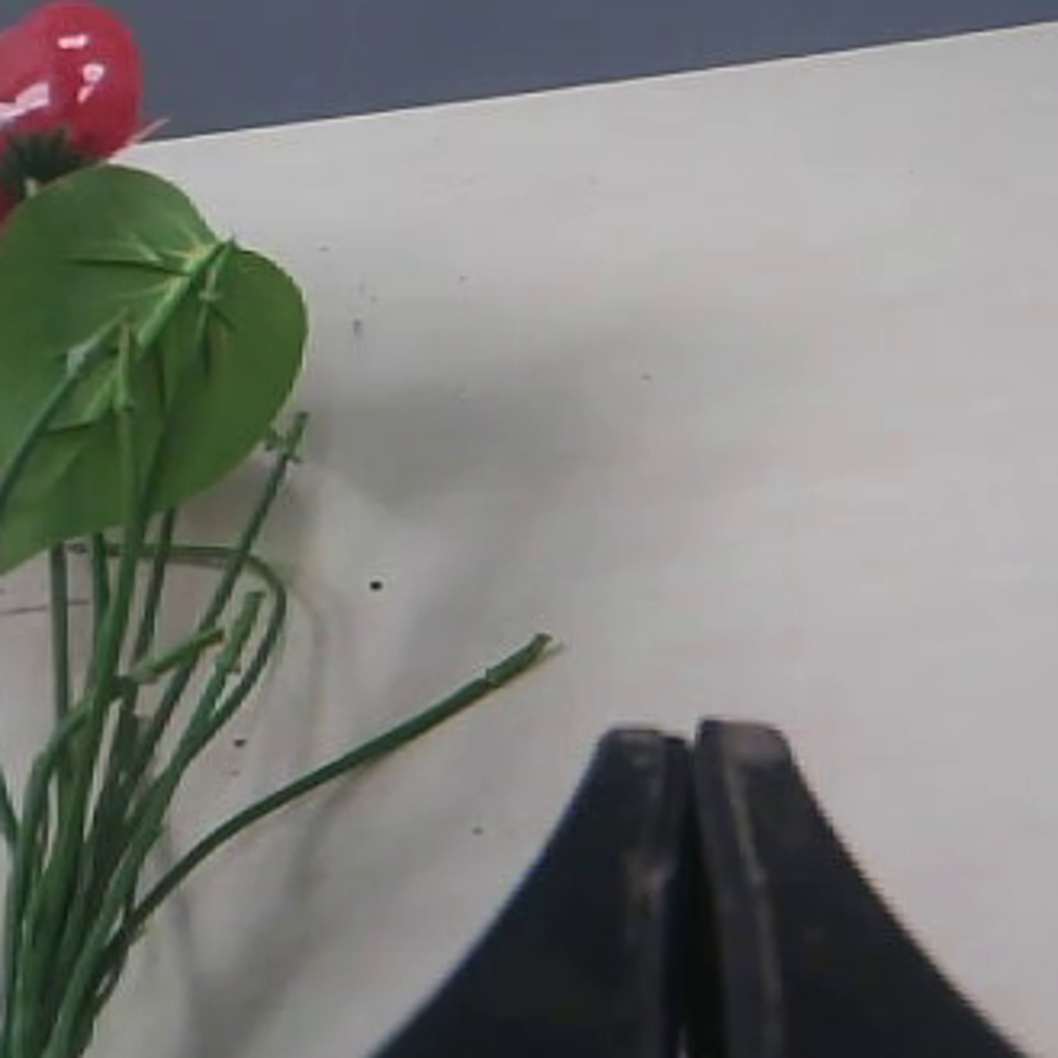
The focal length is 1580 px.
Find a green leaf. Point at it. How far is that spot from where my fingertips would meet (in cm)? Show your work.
Where the fingertips would meet: pixel (693, 838), depth ≈ 12.0 cm
Green leaf: pixel (107, 255), depth ≈ 37.9 cm
Forward = object depth - fingertip depth = 37.9 - 12.0 = 25.9 cm
Right of the fingertips ≈ -14.1 cm
Down from the fingertips ≈ -7.0 cm
Distance = √(forward² + right² + down²) = √(25.9² + (-14.1)² + (-7.0)²) = 30.3 cm
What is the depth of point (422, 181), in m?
0.60
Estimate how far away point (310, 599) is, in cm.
41.0
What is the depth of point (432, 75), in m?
0.93
